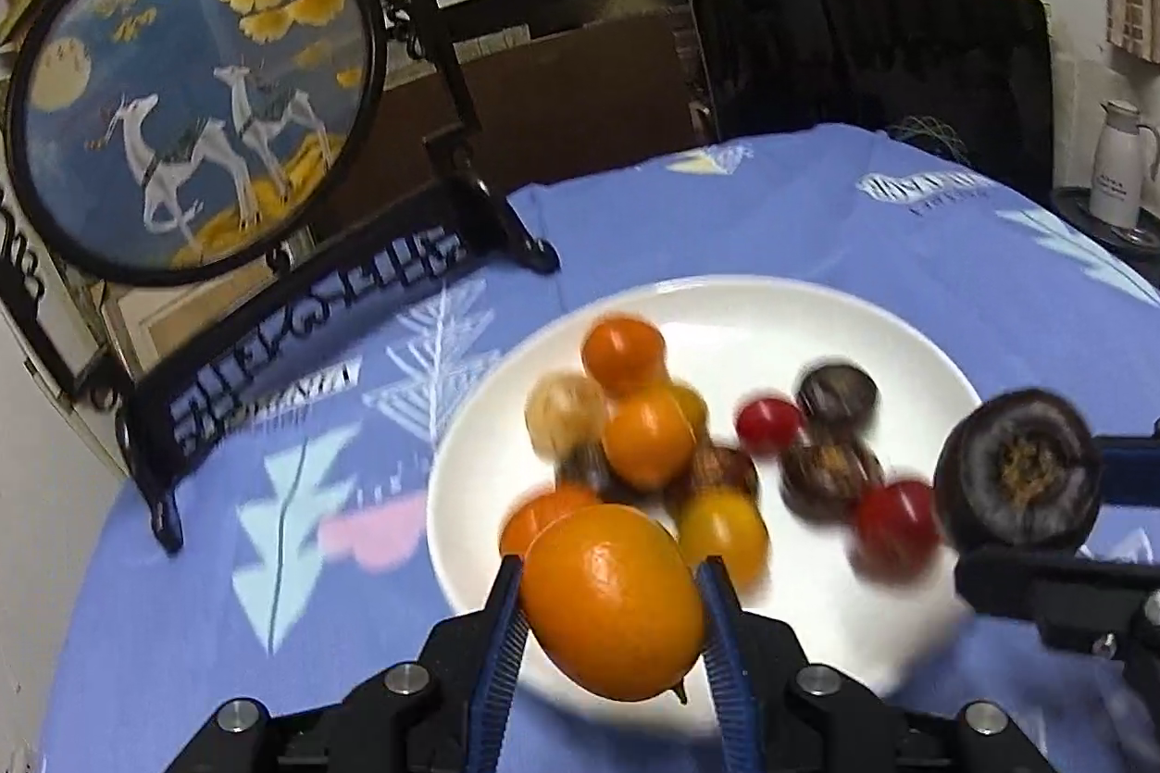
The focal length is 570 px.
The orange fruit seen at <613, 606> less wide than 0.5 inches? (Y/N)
N
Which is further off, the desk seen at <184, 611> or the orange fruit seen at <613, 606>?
The farther one is the desk.
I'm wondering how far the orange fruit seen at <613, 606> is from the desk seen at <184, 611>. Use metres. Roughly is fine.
Around 0.33 metres, point to point.
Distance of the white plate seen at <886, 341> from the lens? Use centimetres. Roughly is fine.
Close to 27 centimetres.
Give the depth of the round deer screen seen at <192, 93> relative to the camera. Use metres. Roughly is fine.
Approximately 0.26 metres.
